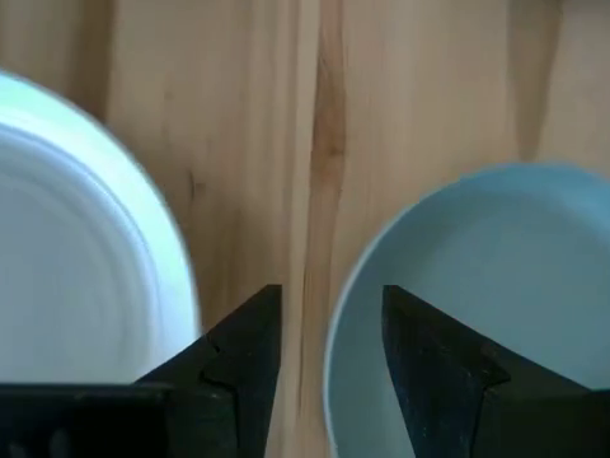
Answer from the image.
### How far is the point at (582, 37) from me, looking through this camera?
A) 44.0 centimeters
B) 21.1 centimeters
B) 21.1 centimeters

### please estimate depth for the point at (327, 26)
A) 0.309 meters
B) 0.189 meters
B) 0.189 meters

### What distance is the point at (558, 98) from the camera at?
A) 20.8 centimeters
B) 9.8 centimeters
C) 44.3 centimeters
A) 20.8 centimeters

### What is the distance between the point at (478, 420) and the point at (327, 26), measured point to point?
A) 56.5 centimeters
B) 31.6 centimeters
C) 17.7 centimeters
C) 17.7 centimeters

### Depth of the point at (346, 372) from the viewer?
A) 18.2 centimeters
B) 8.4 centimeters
A) 18.2 centimeters

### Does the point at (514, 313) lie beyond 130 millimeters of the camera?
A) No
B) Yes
B) Yes

